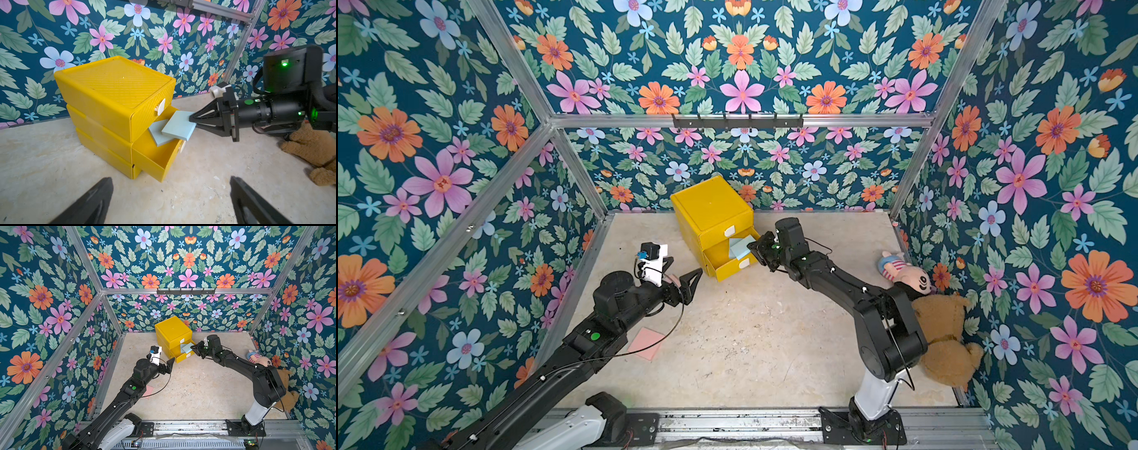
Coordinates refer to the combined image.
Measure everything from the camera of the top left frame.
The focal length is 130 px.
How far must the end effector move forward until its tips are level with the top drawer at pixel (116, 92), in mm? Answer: Roughly 179 mm.
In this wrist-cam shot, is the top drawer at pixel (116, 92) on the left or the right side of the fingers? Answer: Left, that's it.
